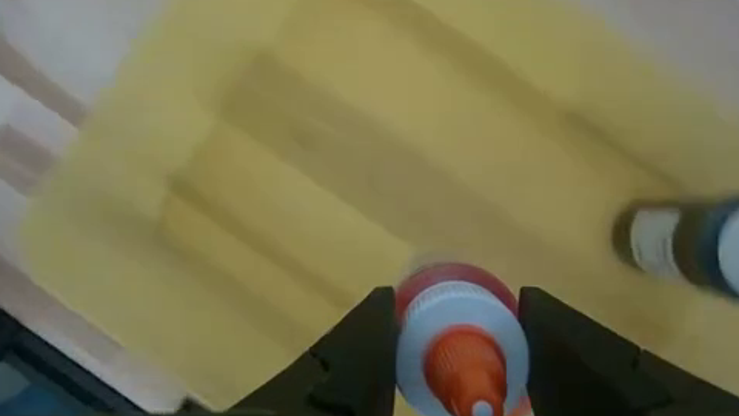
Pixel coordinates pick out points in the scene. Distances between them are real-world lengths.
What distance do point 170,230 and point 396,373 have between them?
0.625ft

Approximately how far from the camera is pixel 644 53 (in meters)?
0.220

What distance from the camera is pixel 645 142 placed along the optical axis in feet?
0.723

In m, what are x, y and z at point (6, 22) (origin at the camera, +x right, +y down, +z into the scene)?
(-0.178, -0.091, 0.262)

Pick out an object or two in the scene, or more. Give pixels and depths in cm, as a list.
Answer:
- white cap (732, 248): 13.2 cm

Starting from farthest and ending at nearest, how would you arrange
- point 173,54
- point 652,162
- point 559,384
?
1. point 173,54
2. point 652,162
3. point 559,384

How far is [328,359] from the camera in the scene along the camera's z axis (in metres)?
0.072

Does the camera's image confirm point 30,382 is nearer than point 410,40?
No

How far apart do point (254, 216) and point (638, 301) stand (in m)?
0.185

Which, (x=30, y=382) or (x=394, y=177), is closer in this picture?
(x=394, y=177)

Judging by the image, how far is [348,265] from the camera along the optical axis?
0.239 m

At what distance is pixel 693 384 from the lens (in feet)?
0.198

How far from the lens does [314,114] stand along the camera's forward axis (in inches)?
9.49

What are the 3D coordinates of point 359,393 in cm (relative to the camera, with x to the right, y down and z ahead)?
(-0.1, 2.4, 6.3)

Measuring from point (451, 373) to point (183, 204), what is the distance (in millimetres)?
200

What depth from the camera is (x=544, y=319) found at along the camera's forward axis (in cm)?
8.5

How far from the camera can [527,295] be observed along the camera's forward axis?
0.098m

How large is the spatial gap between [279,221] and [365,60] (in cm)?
8.6
